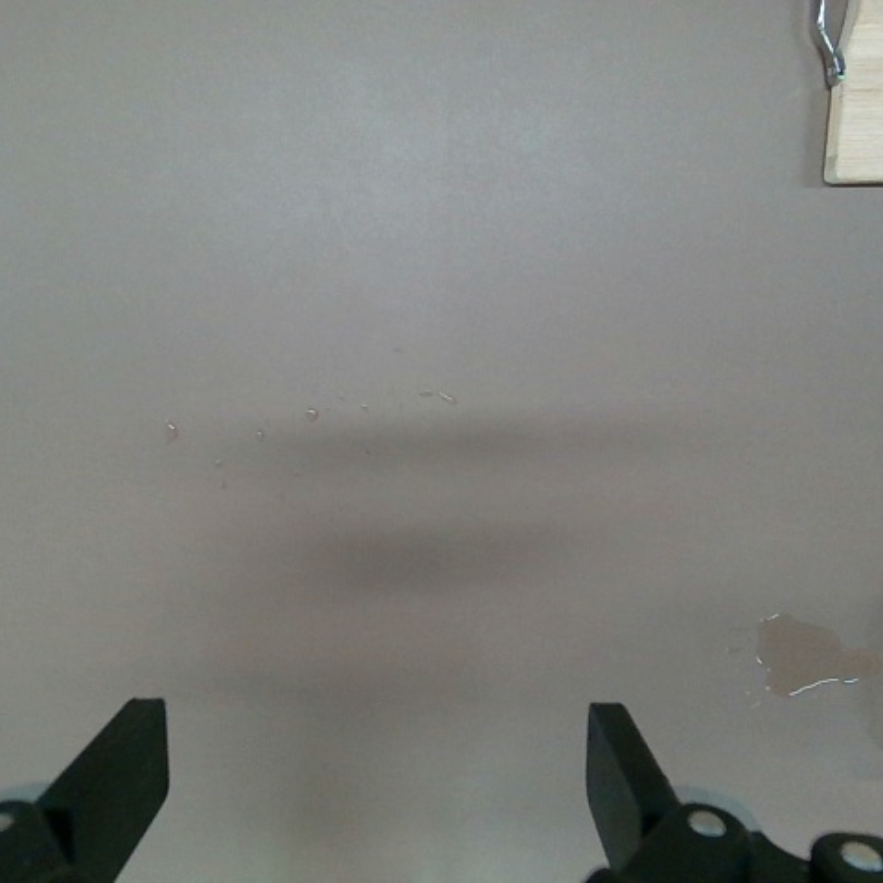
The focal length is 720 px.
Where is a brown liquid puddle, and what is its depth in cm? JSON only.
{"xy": [801, 653], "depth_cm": 55.4}
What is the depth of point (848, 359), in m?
0.499
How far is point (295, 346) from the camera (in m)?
0.501
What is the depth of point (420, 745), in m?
0.578
